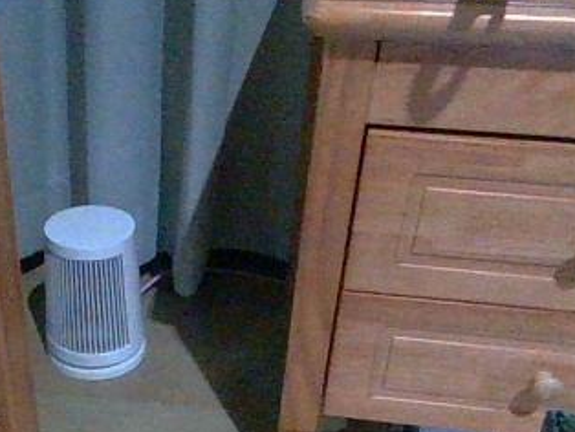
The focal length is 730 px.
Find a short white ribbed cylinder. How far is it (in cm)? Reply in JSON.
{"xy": [96, 335], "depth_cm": 90.2}
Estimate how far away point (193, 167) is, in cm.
89.6
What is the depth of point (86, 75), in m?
0.873
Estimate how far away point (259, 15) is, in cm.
84.0
